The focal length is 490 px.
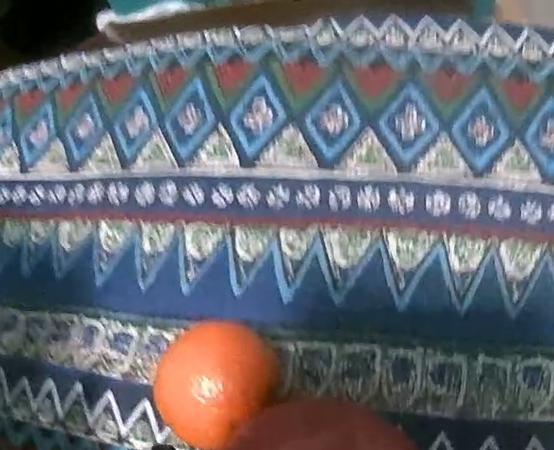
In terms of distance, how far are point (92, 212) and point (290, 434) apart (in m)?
0.173

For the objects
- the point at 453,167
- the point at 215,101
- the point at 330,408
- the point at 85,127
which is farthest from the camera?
the point at 85,127

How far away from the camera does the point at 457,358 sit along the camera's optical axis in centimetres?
18.0

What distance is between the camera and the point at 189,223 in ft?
0.772

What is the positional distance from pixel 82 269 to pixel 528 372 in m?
0.212

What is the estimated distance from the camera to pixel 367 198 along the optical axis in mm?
220

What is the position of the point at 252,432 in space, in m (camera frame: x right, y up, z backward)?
(-0.008, -0.060, -0.135)

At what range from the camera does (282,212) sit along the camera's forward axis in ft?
0.744

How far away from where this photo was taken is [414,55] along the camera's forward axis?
0.234 m

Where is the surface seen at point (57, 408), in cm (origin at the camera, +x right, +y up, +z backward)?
(-10.5, -8.0, -20.3)

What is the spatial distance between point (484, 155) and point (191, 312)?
0.498 ft

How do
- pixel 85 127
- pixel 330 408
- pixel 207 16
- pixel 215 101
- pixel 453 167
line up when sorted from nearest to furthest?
pixel 330 408
pixel 453 167
pixel 215 101
pixel 85 127
pixel 207 16

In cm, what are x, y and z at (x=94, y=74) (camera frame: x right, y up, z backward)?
(-11.0, 9.5, -27.7)

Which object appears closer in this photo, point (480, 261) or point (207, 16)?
point (480, 261)

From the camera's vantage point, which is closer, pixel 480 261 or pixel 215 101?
pixel 480 261

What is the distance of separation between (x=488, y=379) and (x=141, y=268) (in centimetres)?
16.3

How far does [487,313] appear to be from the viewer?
0.186 m

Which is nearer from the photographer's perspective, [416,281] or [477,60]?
[416,281]

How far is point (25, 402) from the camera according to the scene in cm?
20.7

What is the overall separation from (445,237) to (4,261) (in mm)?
231

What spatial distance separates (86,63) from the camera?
28.3 centimetres

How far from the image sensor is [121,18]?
0.426 m

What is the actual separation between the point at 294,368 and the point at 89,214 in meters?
0.138
